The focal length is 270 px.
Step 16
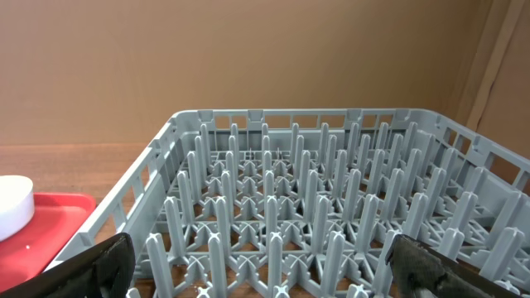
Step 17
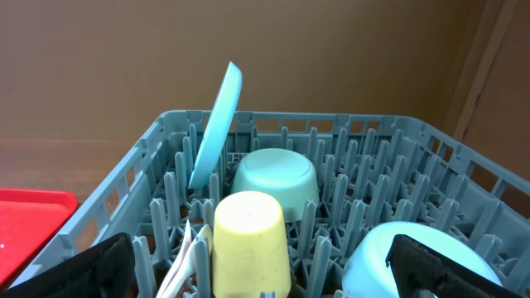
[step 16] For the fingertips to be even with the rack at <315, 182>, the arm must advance 24 centimeters.
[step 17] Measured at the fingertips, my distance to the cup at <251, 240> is 12 centimeters.
